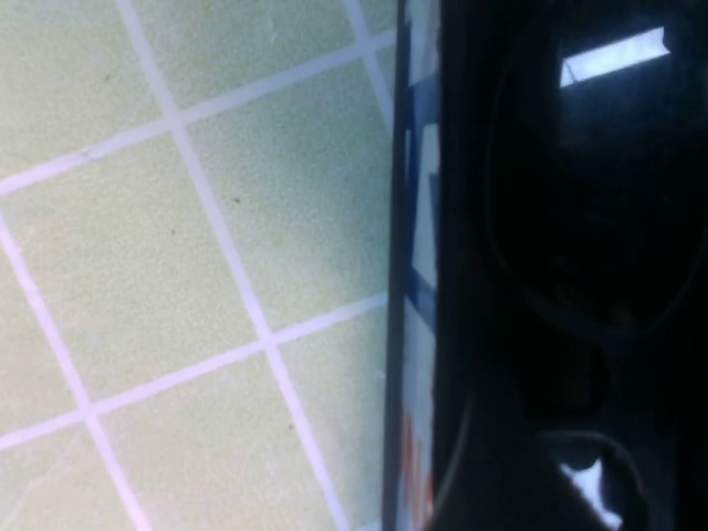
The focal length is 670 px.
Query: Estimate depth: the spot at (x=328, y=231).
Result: 13.8 centimeters
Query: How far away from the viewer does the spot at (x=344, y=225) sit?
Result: 13.8 centimeters
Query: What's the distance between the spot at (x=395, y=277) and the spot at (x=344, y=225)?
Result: 1.5 centimeters
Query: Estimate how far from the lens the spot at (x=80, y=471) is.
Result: 14.4 centimeters
